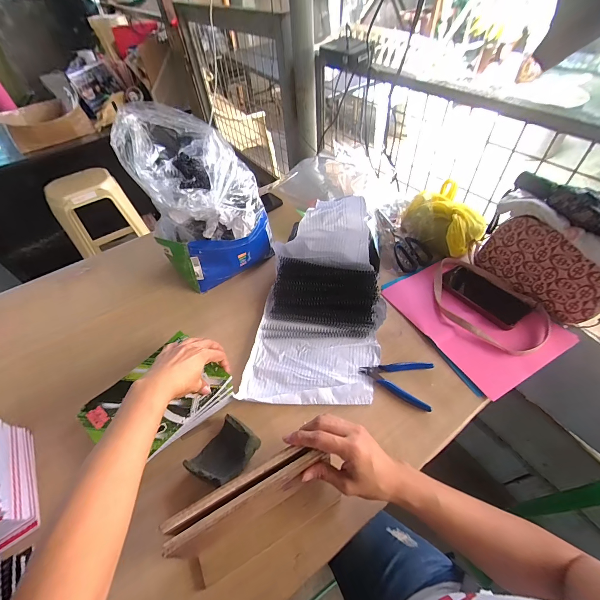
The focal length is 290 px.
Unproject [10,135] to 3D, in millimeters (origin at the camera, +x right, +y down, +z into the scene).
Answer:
(-1671, -950, 1698)

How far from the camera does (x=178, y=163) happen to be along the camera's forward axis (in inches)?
21.64

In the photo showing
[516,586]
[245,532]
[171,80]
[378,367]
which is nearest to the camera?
[516,586]

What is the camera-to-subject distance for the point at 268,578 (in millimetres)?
378

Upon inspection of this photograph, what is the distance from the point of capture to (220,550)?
1.278ft

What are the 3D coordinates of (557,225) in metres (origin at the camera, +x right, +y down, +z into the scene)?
(0.466, -0.136, 0.531)

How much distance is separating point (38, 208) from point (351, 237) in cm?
247.3

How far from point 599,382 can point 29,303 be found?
1.377 metres

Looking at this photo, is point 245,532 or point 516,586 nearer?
point 516,586

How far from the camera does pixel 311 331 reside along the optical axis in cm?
61.3

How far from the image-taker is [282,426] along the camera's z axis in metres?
0.494

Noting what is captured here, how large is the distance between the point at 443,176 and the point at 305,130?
0.526 metres

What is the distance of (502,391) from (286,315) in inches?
17.75

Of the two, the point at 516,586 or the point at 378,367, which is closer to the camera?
the point at 516,586

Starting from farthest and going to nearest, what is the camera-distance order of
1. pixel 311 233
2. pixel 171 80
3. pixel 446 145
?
pixel 171 80 > pixel 446 145 > pixel 311 233

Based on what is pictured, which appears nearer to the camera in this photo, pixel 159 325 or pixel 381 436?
pixel 381 436

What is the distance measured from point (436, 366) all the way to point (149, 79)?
2.332 metres

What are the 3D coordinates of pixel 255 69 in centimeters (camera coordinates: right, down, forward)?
(-33.4, -173.5, 221.4)

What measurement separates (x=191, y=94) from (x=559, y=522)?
8.567 feet

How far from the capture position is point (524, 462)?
979 millimetres

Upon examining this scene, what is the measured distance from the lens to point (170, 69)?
5.810 feet

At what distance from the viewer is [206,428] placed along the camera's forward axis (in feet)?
1.642

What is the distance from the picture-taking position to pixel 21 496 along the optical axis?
1.421 ft
